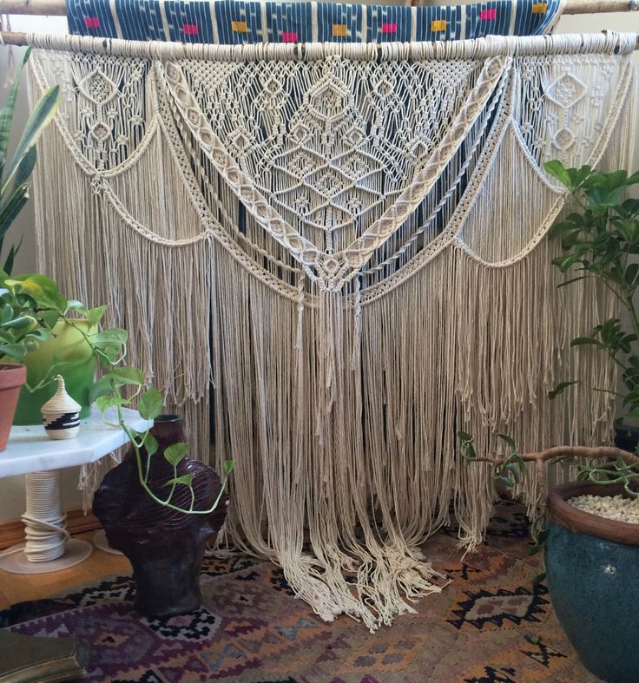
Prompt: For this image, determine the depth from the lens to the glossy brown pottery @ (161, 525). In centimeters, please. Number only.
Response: 204.5

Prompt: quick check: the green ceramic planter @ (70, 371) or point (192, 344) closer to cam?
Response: green ceramic planter @ (70, 371)

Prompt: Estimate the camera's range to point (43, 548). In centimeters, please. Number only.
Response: 235.6

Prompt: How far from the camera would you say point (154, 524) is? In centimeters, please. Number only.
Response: 204.4

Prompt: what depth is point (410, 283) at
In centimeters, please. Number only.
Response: 235.2

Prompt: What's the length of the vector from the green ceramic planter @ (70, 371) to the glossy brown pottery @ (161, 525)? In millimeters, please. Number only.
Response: 401

